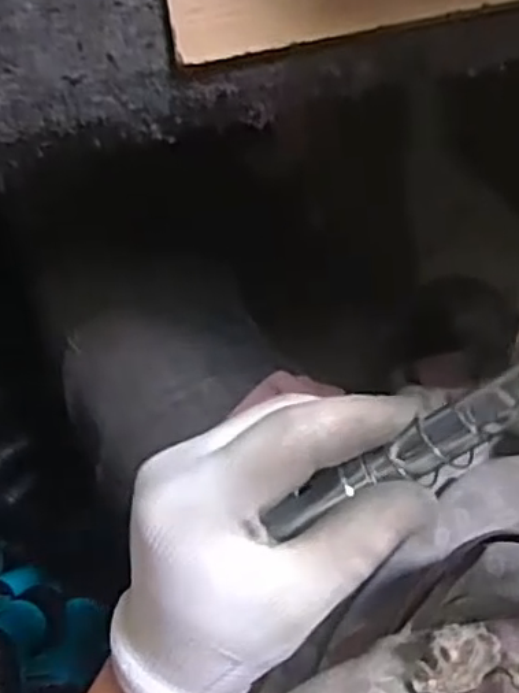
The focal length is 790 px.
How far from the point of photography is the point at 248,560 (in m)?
0.241

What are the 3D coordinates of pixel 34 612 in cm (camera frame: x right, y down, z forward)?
(-14.4, 17.2, 49.6)

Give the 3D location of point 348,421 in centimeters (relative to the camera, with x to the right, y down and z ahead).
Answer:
(2.8, 2.4, 24.7)

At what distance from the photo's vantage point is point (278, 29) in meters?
0.314

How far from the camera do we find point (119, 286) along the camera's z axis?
0.499 meters

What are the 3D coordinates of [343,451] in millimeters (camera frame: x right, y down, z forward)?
(27, 34, 247)

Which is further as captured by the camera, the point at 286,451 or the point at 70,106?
the point at 70,106

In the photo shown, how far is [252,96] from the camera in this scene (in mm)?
325

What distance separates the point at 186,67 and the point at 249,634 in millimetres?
205

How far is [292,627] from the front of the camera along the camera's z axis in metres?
0.244

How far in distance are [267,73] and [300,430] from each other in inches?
5.73

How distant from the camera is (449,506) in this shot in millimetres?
453

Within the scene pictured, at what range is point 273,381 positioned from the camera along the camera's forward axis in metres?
0.494

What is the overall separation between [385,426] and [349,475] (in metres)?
0.022

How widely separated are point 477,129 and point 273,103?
1.857 ft

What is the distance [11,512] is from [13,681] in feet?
0.773

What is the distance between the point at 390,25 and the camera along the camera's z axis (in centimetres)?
30.7

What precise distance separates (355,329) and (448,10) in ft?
1.792

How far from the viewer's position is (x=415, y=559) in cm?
43.0
